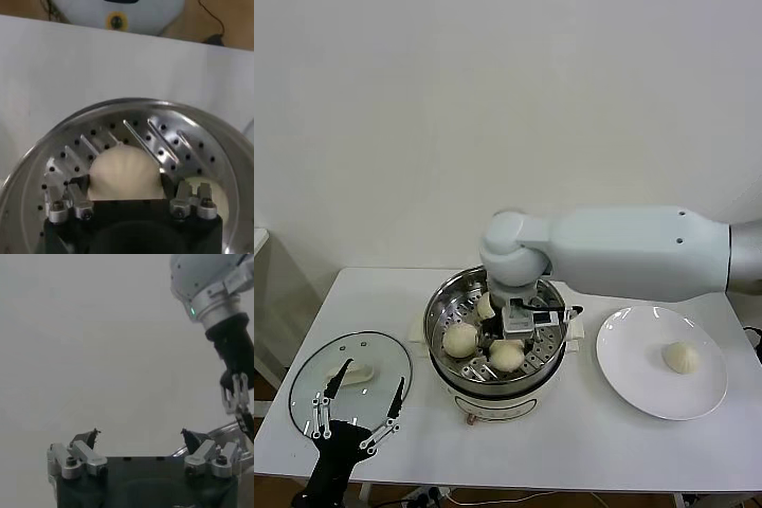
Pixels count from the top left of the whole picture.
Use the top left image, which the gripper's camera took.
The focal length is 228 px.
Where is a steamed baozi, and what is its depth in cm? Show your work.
Position in the image: (121, 174)
Edge pixels: (89, 171), (158, 170)
Apparent size = √((158 − 89)² + (171 − 170)²) = 69 px
Real size ≈ 7.2 cm
Depth = focal length × real size ÷ apparent size = 228 × 7.2 ÷ 69 = 23.8 cm
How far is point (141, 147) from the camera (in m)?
0.29
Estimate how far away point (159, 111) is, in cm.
28.1
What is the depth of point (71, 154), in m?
0.28
